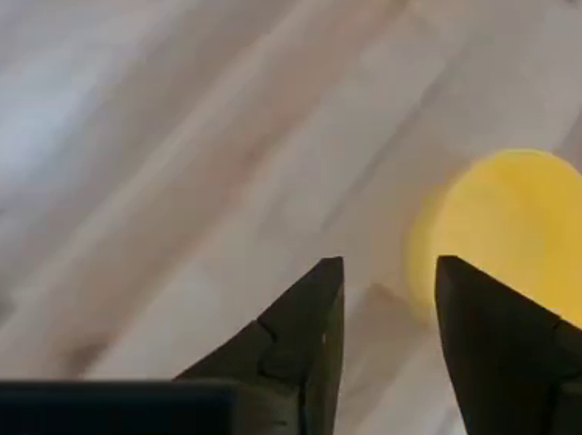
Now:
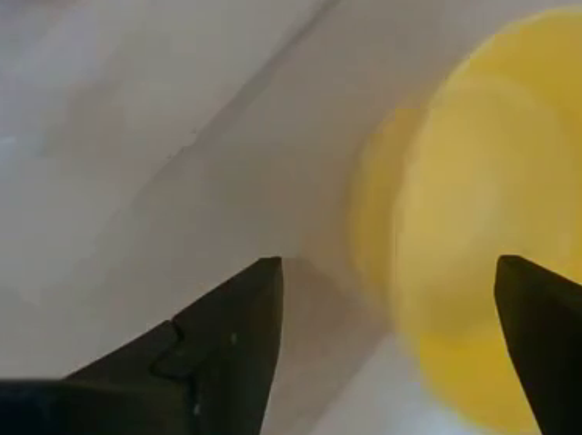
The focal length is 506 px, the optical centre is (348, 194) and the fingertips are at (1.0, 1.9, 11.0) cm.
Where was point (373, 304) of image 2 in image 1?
[423, 314]
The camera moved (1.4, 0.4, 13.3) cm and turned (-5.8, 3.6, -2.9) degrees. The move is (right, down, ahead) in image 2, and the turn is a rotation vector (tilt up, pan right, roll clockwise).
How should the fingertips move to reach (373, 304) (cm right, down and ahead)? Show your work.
Match in image 1: (423, 314)
Lens distortion: small
With the camera's turn undone = (423, 314) rotated by (5.8, -3.6, 2.9) degrees = (385, 263)
Parallax in y = 263 - 304 = -41 px
Pixels from centre = 263 - 194 = 69 px
Depth = (focal length * move down - pixels from centre * move ahead) / parallax = (506 * 0.4 - 69 * 13.3) / (-41) = (202.4 - 917.7) / (-41) = -715.3 / (-41) = 17.4 cm
Right of the camera = (x - centre x) * depth / focal length = (373 - 348) * 17.4 / 506 = 0.9 cm
Down from the camera = (y - centre y) * depth / focal length = (304 - 194) * 17.4 / 506 = 3.8 cm
Offset = (right, down, depth) - fingertips = (0.9, 3.8, 17.4) - (1.0, 1.9, 11.0) = (-0.1, 1.9, 6.4) cm
Is that point where the fingertips would close? no
